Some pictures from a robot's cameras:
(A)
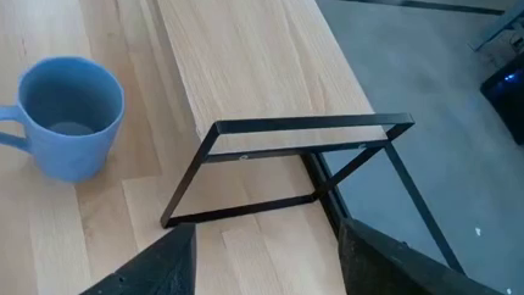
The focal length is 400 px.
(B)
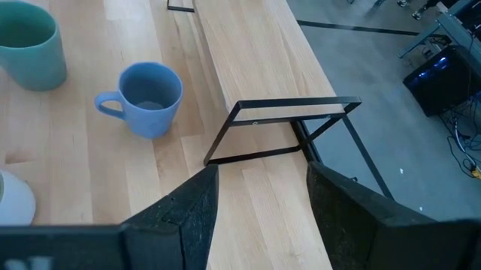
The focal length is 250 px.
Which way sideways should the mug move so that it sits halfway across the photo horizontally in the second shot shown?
right
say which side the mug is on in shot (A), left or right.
left
